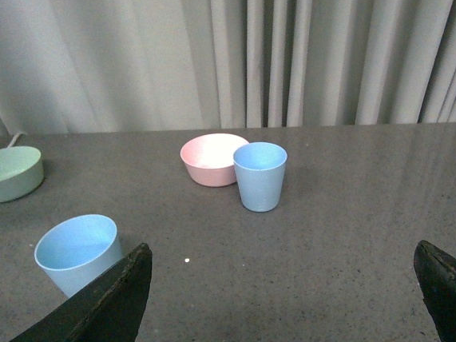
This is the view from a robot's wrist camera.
The corner cup located at (259, 176) is located 328 mm from the end effector's fingertips.
